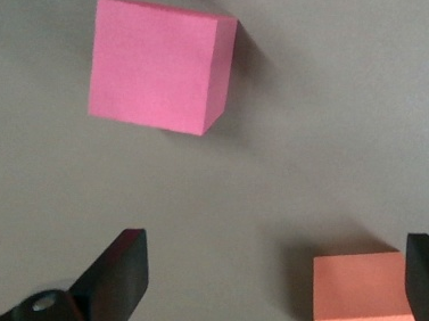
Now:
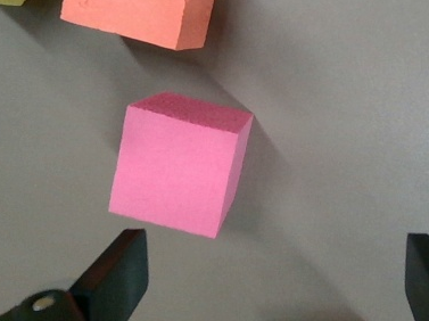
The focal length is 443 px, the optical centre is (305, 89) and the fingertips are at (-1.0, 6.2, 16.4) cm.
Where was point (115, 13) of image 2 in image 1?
out of view
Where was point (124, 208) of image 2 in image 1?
[103, 111]
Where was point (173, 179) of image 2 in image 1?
[152, 75]
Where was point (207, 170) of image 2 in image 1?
[187, 62]
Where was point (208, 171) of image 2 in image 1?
[189, 63]
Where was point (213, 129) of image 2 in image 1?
[191, 16]
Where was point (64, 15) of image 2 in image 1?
out of view
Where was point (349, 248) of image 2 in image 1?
[348, 155]
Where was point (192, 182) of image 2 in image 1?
[173, 76]
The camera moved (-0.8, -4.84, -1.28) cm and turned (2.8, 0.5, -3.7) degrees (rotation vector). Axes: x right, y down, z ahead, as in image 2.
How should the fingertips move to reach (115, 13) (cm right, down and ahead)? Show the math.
Match in image 1: out of view, so can't triangulate
Estimated depth ≈ 22.0 cm
Right of the camera = (x - centre x) · depth / focal length = (115 - 305) · 22.0 / 443 = -9.4 cm
Down from the camera = (y - centre y) · depth / focal length = (13 - 89) · 22.0 / 443 = -3.8 cm
From the fingertips = (right, down, depth) - fingertips = (-9.4, -3.8, 22.0) - (-1.0, 6.2, 16.4) = (-8.4, -10.0, 5.6) cm
Between the fingers? no
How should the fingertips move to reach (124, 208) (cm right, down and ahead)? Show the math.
Match in image 1: (103, 111)
Lens distortion: small
With the camera's turn undone = (103, 111) rotated by (-2.8, -0.5, 3.7) degrees = (96, 120)
Disparity in y = 120 - 208 = -88 px
Pixels from centre = 120 - 89 = 31 px
Depth = (focal length · move down - pixels from centre · move ahead) / disparity = (443 · (-4.84) - 31 · (-1.28)) / (-88) = (-2144.12 - (-39.68)) / (-88) = -2104.44 / (-88) = 23.9 cm
Right of the camera = (x - centre x) · depth / focal length = (124 - 305) · 23.9 / 443 = -9.8 cm
Down from the camera = (y - centre y) · depth / focal length = (208 - 89) · 23.9 / 443 = 6.4 cm
From the fingertips = (right, down, depth) - fingertips = (-9.8, 6.4, 23.9) - (-1.0, 6.2, 16.4) = (-8.8, 0.2, 7.5) cm
Between the fingers? no
